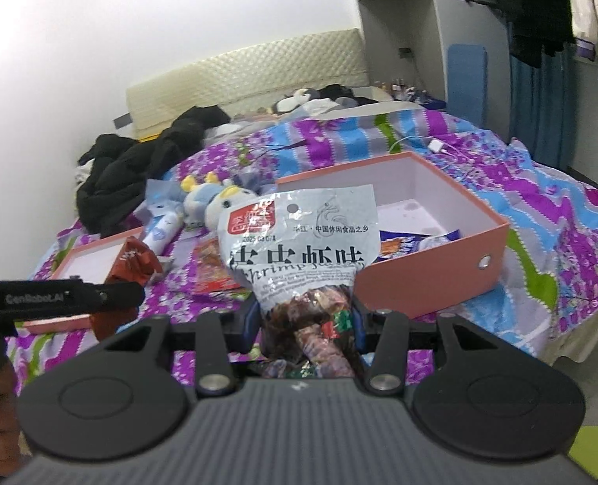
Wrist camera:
The white shrimp snack bag @ (296, 237) nearer to the lens than the pink box @ (425, 276)?
1) Yes 2) No
Answer:
1
Point (175, 252) nearer to the lens than point (396, 329)?
1) Yes 2) No
Answer:
2
Point (423, 336) nearer to the lens than point (208, 161)?
1) No 2) Yes
Answer:
2
Point (114, 256) nearer to the lens than point (300, 83)?
1) No 2) Yes
Answer:
2
Checking: how far is point (273, 297) from my camera right now?
1) 0.13m 2) 0.39m 3) 0.22m 4) 0.67m
Answer:
1
The white shrimp snack bag @ (296, 237) to the pink box @ (425, 276), how far?
1) 0.24m 2) 0.47m 3) 0.93m 4) 0.12m
Answer:
1
